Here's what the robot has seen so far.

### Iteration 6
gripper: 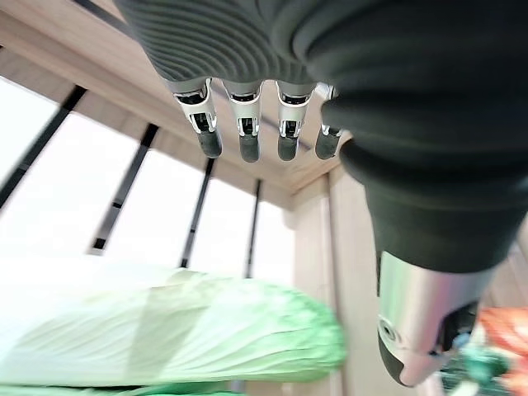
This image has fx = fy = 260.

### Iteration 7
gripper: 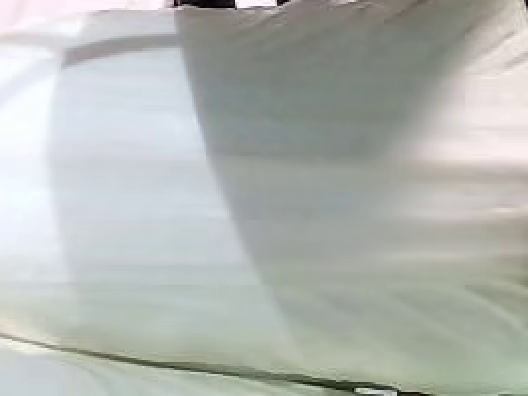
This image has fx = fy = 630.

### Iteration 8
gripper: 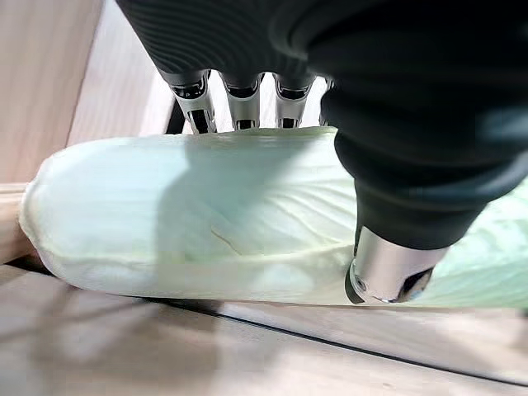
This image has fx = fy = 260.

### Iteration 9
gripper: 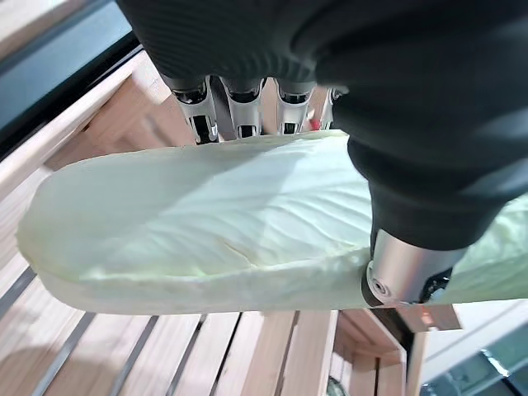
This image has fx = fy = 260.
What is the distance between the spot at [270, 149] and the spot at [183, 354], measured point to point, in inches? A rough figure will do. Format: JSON {"value_in": 14}
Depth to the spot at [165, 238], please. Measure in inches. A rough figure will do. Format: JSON {"value_in": 5}
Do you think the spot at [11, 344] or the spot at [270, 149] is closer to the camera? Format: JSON {"value": "spot at [270, 149]"}
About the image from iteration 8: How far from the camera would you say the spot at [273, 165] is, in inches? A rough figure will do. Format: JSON {"value_in": 5}
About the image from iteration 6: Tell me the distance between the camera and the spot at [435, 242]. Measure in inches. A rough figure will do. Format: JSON {"value_in": 2}
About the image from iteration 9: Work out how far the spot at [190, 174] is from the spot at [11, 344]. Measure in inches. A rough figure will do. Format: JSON {"value_in": 11}
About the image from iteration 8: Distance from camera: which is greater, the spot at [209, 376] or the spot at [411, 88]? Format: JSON {"value": "spot at [209, 376]"}
